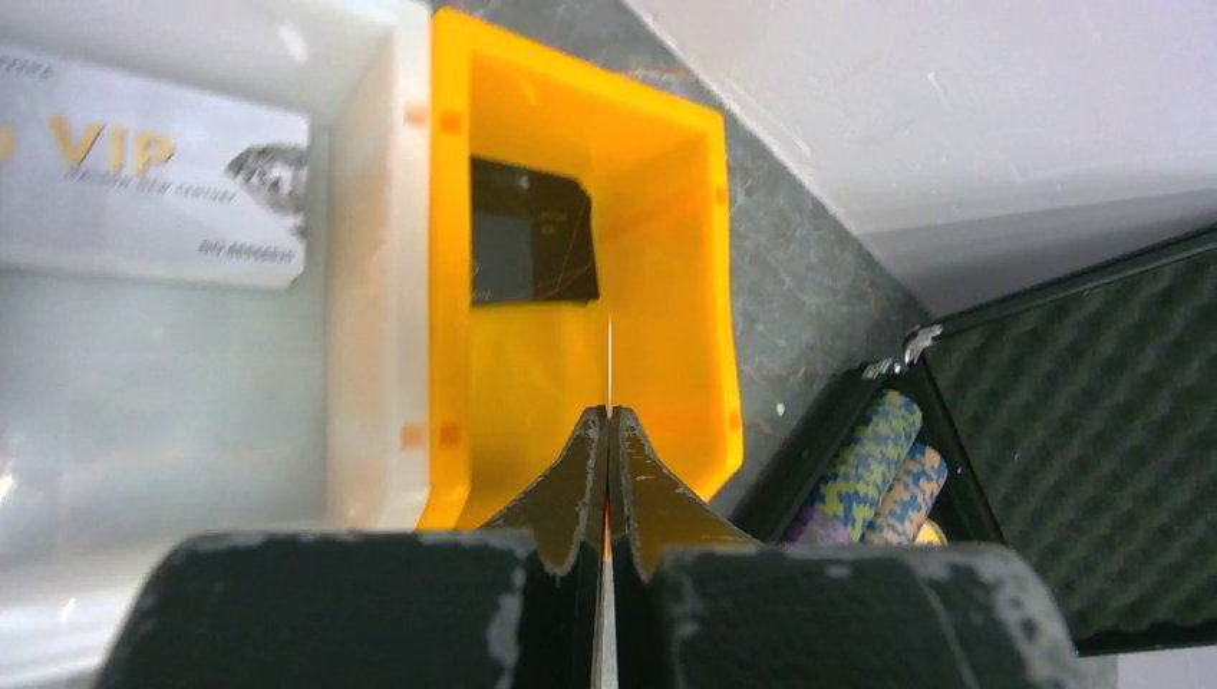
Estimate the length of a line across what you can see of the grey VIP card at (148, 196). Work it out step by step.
Real span ≈ 5.7 cm
Opposite edges: (141, 277), (159, 80)
Span in pixels = sqrt((159 - 141)^2 + (277 - 80)^2) = 198 px
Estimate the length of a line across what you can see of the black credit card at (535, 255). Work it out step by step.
Real span ≈ 5.8 cm
Opposite edges: (535, 171), (535, 302)
Span in pixels = 302 - 171 = 131 px
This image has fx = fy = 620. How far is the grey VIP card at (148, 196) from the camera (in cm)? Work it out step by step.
Depth = focal length * real span / span in pixels = 620 * 5.7 / 198 = 17.8 cm
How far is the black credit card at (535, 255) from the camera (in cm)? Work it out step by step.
Depth = focal length * real span / span in pixels = 620 * 5.8 / 131 = 27.5 cm
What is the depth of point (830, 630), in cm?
3.0
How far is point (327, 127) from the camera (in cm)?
22.5
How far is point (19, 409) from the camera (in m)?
0.173
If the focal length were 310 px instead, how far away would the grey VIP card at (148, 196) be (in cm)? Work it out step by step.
Depth = focal length * real span / span in pixels = 310 * 5.7 / 198 = 8.9 cm
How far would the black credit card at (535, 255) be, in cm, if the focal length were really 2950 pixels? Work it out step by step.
Depth = focal length * real span / span in pixels = 2950 * 5.8 / 131 = 130.6 cm
